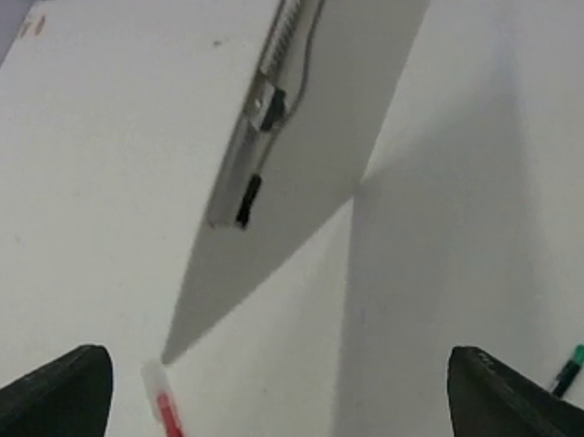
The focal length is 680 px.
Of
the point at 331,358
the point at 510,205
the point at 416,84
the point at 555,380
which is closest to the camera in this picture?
the point at 555,380

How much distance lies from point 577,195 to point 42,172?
45.3 cm

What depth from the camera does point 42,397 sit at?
0.11m

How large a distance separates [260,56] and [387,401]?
0.27 metres

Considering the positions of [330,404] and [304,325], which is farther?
[304,325]

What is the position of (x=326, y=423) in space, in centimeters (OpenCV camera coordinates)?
(2.2, 12.9, 41.5)

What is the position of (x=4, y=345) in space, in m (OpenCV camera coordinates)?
(-0.222, 0.099, 0.518)

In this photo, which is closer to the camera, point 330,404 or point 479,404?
point 479,404

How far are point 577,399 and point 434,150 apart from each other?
219mm

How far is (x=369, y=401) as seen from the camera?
16.39 inches

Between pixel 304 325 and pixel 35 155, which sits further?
pixel 35 155

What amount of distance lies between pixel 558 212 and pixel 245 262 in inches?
10.62

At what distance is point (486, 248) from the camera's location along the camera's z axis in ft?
1.51

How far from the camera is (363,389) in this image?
42.3 centimetres

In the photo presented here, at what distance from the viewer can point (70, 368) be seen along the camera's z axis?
128mm

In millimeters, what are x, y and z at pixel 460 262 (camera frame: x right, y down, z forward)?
(115, 31, 460)

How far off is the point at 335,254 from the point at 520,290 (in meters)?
0.13

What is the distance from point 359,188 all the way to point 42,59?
1.326ft

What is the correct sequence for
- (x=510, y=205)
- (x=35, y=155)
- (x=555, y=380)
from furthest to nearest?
(x=35, y=155) > (x=510, y=205) > (x=555, y=380)

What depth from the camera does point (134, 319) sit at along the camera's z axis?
0.50 metres

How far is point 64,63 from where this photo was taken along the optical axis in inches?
28.26

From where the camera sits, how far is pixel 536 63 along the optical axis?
55.1 cm

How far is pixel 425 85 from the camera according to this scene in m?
0.57
